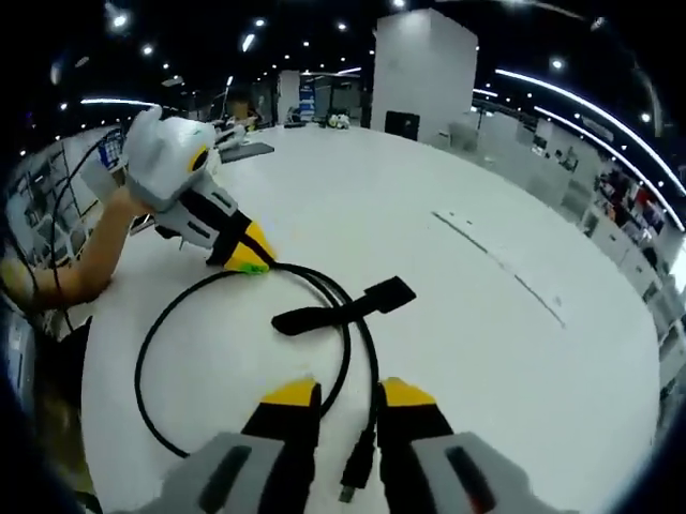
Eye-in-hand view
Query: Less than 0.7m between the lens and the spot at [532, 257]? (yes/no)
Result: Yes
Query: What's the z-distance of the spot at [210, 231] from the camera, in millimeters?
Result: The spot at [210, 231] appears at a camera distance of 188mm.
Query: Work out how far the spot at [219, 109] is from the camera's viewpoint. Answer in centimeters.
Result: Along the camera's viewing axis, the spot at [219, 109] is 117.1cm out.
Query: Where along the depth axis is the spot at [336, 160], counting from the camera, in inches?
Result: The distance from the camera to the spot at [336, 160] is 23.1in.
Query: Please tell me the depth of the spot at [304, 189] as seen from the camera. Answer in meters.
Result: The estimated depth of the spot at [304, 189] from the camera is 0.415m.
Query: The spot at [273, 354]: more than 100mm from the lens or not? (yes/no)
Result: Yes
